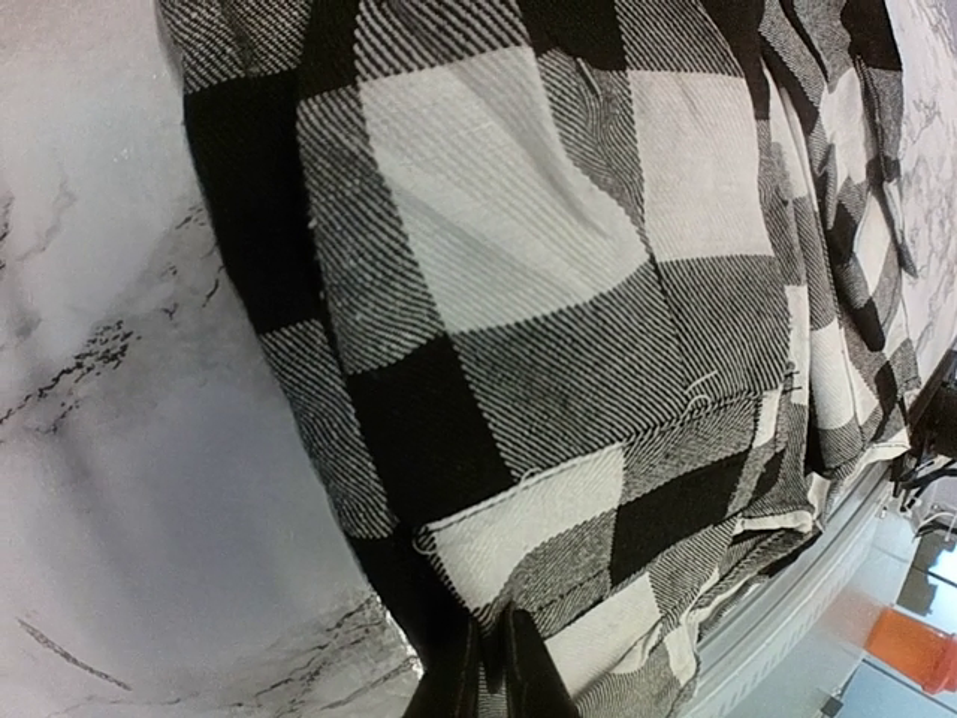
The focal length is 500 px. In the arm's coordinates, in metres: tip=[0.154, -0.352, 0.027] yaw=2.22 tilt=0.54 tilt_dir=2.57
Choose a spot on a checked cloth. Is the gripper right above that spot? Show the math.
Checked cloth: at (565, 255)
Going straight down, the gripper lands at: (492, 631)
Gap right in the picture ≈ 0.014 m
Gap up in the picture ≈ 0.073 m
Picture right, in the arm's axes = (cos(yaw), sin(yaw)) = (cos(2.22), sin(2.22)) = (-0.605, 0.797)
Picture up, in the arm's axes = (-sin(yaw), cos(yaw)) = (-0.797, -0.605)
Move = gap right * picture right + gap up * picture up = 0.014 * (-0.605, 0.797) + 0.073 * (-0.797, -0.605) = (-0.067, -0.033) m
Target = tip + move = (0.154, -0.352) + (-0.067, -0.033) = (0.087, -0.385) m
Length of the move = sqrt((-0.067)^2 + (-0.033)^2) = 0.075 m
Lined up (within 0.02 m)? 0.075 >= 0.02, so no
